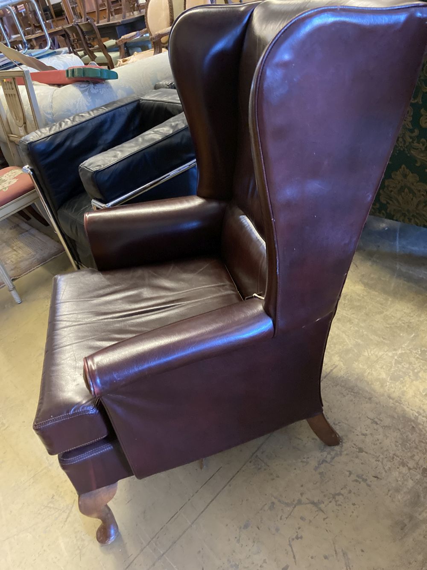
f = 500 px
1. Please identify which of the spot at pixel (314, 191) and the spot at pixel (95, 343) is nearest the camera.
Going with the spot at pixel (314, 191).
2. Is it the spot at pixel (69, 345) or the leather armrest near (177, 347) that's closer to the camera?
The leather armrest near (177, 347) is nearer the lens.
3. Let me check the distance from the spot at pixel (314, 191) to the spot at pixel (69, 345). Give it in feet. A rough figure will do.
roughly 3 feet
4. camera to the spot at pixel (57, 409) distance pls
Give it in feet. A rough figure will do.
The camera is 4 feet from the spot at pixel (57, 409).
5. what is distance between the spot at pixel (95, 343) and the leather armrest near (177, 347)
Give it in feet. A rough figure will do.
About 1 foot.
